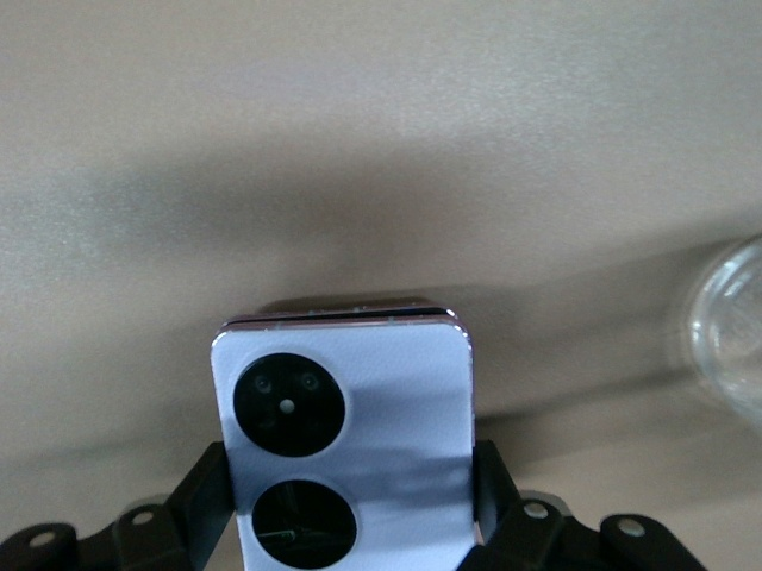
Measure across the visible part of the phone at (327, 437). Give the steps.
Real span ≈ 7.1 cm
Opposite edges: (224, 440), (473, 434)
Span in the image = √((473 − 224)² + (440 − 434)²) = 249 px
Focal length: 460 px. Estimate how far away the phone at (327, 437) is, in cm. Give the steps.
Distance = focal length × real span ÷ span in the image = 460 × 7.1 ÷ 249 = 13.1 cm
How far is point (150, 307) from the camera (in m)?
0.149
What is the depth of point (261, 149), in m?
0.136
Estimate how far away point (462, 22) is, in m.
0.126
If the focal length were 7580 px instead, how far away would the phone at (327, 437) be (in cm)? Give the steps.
Distance = focal length × real span ÷ span in the image = 7580 × 7.1 ÷ 249 = 216.1 cm
